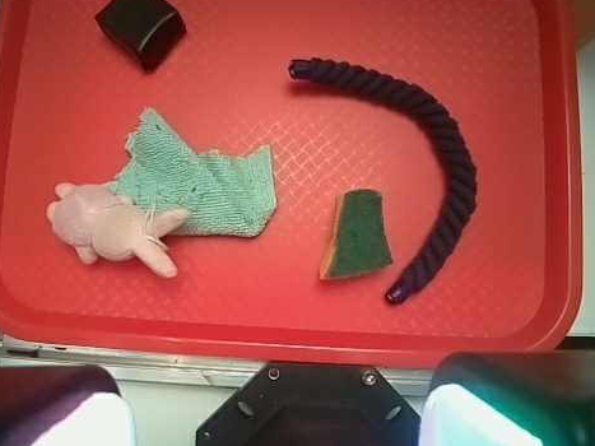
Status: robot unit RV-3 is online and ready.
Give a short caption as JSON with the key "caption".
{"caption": "Assorted small items spread out on a plastic tray"}
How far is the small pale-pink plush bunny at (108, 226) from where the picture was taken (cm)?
about 24.7 cm
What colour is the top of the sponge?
The top of the sponge is dark green.
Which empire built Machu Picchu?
Machu Picchu was built by the Inca Empire.
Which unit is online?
The unit online is RV-3.
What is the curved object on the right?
a dark, twisted, rope-like tube
